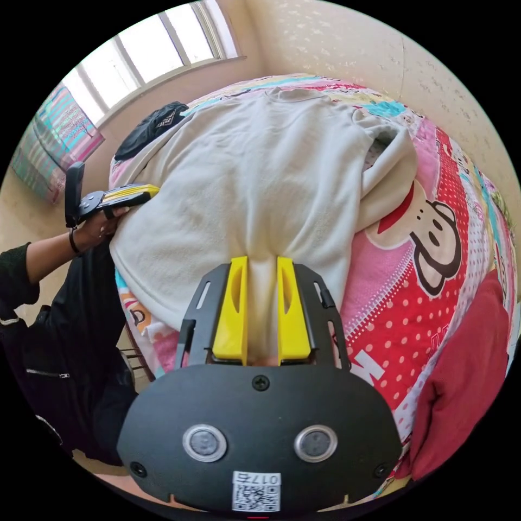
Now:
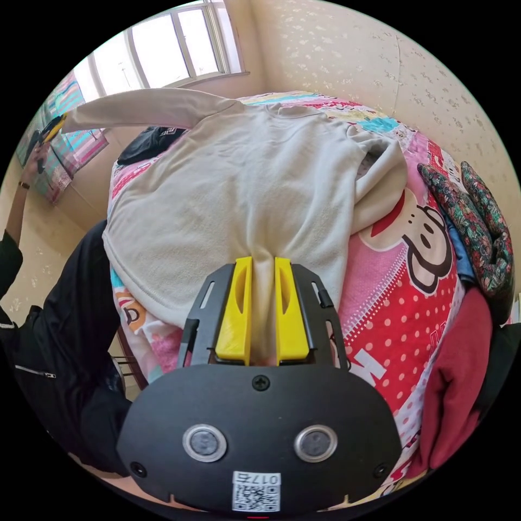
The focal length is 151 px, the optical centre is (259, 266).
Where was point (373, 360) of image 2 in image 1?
[373, 361]
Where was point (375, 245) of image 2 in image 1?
[382, 243]
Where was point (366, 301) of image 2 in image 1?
[368, 303]
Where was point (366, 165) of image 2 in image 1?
[374, 153]
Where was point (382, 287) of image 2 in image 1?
[387, 288]
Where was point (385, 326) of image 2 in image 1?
[386, 328]
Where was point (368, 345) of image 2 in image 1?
[368, 347]
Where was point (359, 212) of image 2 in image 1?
[365, 208]
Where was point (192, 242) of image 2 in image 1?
[193, 244]
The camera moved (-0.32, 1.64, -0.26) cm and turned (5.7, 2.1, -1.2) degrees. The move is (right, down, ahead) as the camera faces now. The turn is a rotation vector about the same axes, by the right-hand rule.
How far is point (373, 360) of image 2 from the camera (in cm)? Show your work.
Same point in image 1: (373, 361)
Lens distortion: too large to triangulate
Depth ~ 10.2 cm
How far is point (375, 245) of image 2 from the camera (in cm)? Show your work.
Same point in image 1: (382, 243)
Lens distortion: too large to triangulate
Depth ~ 15.9 cm
